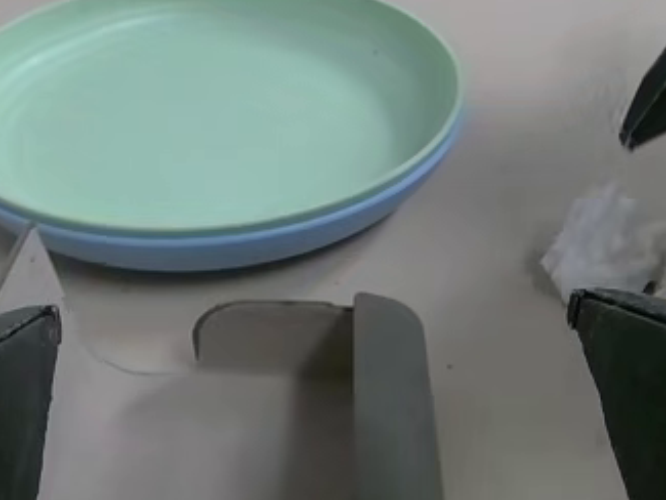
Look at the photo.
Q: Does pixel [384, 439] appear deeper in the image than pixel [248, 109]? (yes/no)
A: no
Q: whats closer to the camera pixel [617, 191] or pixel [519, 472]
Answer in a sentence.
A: Pixel [519, 472] is closer to the camera.
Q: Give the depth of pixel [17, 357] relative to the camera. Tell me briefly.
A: Depth: 3.3 inches.
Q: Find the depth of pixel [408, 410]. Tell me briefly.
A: Close to 6.5 inches.
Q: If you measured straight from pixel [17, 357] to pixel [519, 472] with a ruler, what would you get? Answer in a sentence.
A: It comes to 5.4 inches.
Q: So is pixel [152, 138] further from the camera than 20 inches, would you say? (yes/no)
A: no
